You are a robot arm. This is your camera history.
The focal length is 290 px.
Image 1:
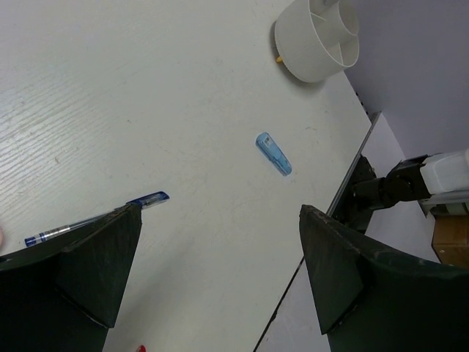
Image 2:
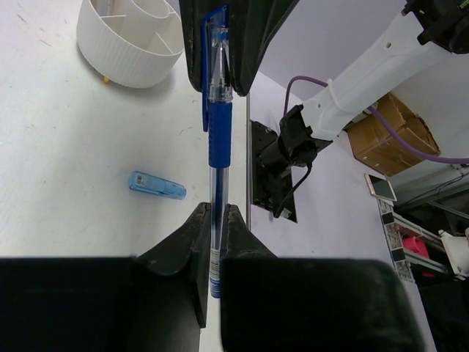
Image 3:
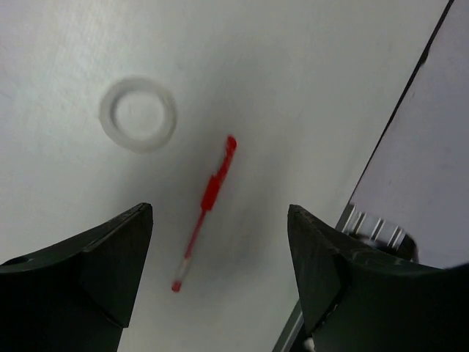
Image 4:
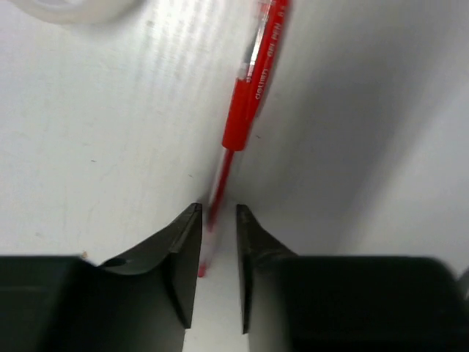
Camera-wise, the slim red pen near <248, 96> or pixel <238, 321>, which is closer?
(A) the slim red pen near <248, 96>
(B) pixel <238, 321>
A
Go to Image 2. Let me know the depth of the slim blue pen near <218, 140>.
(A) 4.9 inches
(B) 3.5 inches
A
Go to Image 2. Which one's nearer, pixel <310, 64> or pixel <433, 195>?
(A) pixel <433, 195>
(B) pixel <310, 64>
B
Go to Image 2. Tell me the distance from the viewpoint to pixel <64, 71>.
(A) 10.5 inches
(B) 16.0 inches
B
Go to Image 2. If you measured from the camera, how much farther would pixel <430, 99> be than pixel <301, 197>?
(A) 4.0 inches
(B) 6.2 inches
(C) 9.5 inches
C
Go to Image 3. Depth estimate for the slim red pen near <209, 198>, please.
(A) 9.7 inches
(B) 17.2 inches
A
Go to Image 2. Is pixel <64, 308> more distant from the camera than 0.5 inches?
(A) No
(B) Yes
B
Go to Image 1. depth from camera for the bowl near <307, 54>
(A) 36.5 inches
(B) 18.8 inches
B
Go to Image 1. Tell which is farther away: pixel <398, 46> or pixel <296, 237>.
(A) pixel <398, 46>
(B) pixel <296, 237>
A
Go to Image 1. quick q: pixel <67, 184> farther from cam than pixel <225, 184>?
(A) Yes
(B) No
B
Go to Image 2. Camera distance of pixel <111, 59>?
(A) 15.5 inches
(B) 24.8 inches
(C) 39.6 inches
A
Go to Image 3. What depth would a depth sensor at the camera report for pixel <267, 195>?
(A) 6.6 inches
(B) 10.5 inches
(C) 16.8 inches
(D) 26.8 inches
B
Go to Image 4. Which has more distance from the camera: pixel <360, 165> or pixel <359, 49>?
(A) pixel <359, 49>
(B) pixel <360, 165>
B
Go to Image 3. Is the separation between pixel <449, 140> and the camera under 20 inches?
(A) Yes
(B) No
A
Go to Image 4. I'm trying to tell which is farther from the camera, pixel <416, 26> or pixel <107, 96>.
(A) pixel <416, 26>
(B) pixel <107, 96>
B
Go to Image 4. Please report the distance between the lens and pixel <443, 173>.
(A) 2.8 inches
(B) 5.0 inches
B
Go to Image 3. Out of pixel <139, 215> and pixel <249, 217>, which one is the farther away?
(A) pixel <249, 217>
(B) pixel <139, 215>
A
